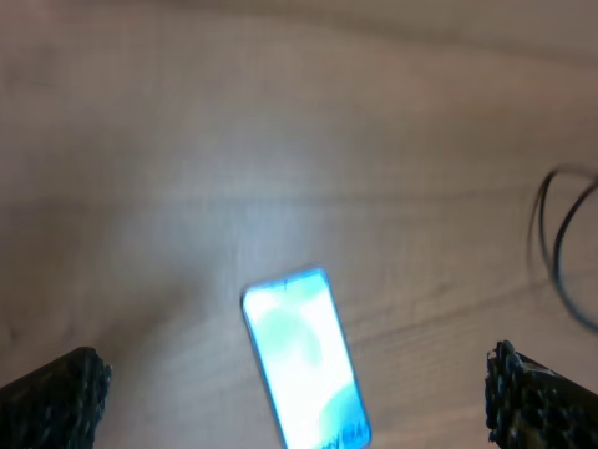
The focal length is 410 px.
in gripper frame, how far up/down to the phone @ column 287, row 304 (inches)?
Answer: The gripper should go 5in down.
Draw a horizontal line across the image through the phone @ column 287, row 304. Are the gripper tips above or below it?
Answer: The gripper tips appear below the phone @ column 287, row 304 in the image.
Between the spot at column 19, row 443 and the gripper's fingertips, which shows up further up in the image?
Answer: In the image, the gripper's fingertips appear further up.
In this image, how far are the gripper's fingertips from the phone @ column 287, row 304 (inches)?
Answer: The phone @ column 287, row 304 is 9in away.
